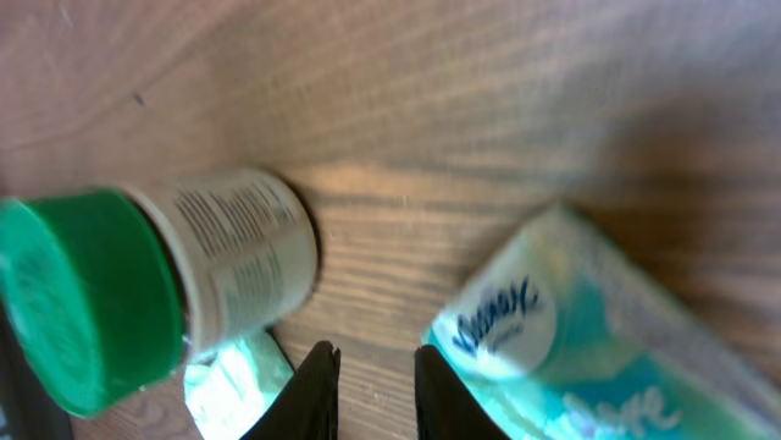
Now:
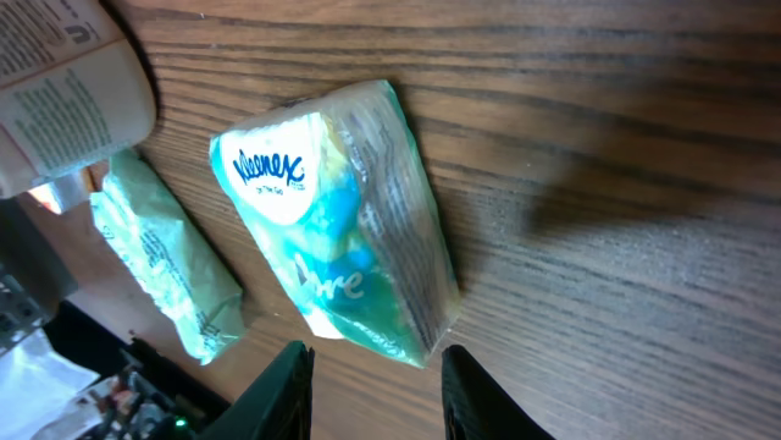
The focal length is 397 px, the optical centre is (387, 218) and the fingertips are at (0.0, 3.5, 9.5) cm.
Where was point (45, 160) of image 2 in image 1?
[229, 331]
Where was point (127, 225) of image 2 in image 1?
[242, 405]
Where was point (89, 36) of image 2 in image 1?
[287, 217]
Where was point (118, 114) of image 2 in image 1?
[292, 285]
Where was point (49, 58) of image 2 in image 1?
[260, 235]
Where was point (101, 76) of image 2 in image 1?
[290, 251]
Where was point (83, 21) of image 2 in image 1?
[284, 205]
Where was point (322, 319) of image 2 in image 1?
out of view
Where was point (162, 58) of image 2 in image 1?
[339, 236]
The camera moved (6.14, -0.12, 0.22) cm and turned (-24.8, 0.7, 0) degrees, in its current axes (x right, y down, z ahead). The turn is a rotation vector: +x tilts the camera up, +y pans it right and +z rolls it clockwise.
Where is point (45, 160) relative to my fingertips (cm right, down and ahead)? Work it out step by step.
Match in image 1: (229, 331)
Lens distortion: small
With the camera's turn undone = (229, 331) rotated by (24.8, -0.7, 0) degrees = (228, 156)
Disparity in x = 228 − 45 = 183 px
Pixels from centre = 228 − 387 = -159 px
Depth = (focal length × move right − pixels from centre × move ahead) / disparity = (397 × 6.14 − (-159) × 0.22) / 183 = (2437.58 − (-34.98)) / 183 = 2472.56 / 183 = 13.5 cm
Right of the camera = (x − centre x) × depth / focal length = (45 − 387) × 13.5 / 397 = -11.6 cm
Down from the camera = (y − centre y) × depth / focal length = (160 − 218) × 13.5 / 397 = -2.0 cm
Offset = (right, down, depth) − fingertips = (-11.6, -2.0, 13.5) − (0.0, 3.5, 9.5) = (-11.6, -5.5, 4.0) cm
Is that point where the fingertips would close? no
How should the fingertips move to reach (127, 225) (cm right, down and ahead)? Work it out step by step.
Match in image 1: (242, 405)
Lens distortion: small
With the camera's turn undone = (242, 405) rotated by (24.8, -0.7, 0) degrees = (251, 221)
Disparity in x = 251 − 127 = 124 px
Pixels from centre = 251 − 387 = -136 px
Depth = (focal length × move right − pixels from centre × move ahead) / disparity = (397 × 6.14 − (-136) × 0.22) / 124 = (2437.58 − (-29.92)) / 124 = 2467.5 / 124 = 19.9 cm
Right of the camera = (x − centre x) × depth / focal length = (127 − 387) × 19.9 / 397 = -13.0 cm
Down from the camera = (y − centre y) × depth / focal length = (225 − 218) × 19.9 / 397 = 0.4 cm
Offset = (right, down, depth) − fingertips = (-13.0, 0.4, 19.9) − (0.0, 3.5, 9.5) = (-13.0, -3.1, 10.4) cm
Is that point where the fingertips would close? no
